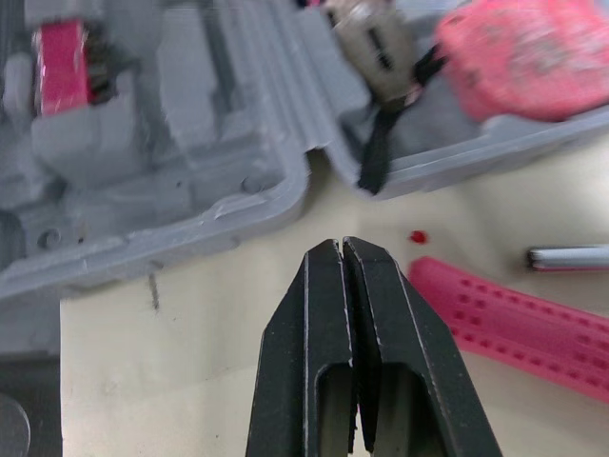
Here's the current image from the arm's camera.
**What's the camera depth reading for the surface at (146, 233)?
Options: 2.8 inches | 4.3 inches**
4.3 inches

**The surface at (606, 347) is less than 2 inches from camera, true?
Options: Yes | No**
No

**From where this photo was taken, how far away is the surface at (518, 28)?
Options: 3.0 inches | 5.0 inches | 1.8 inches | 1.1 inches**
5.0 inches

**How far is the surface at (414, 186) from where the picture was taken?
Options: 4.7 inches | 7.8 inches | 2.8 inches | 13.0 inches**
4.7 inches

